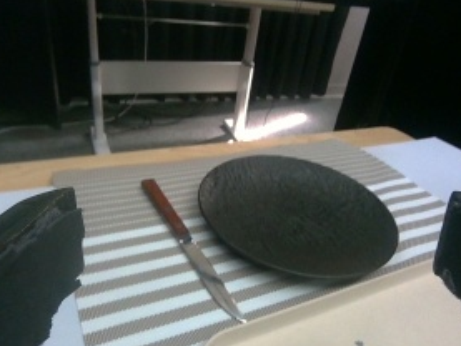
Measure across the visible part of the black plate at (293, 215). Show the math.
Actual span: about 20.2 cm
Edges: (198, 191), (397, 241)
Span in pixels = sqrt((397 - 198)^2 + (241 - 191)^2) = 205 px
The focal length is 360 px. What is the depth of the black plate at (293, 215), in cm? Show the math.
Distance = focal length * actual span / span in pixels = 360 * 20.2 / 205 = 35.5 cm
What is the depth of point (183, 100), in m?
2.374
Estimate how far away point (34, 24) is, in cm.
138.7
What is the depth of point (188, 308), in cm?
28.1
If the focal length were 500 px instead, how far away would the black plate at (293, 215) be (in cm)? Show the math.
Distance = focal length * actual span / span in pixels = 500 * 20.2 / 205 = 49.3 cm
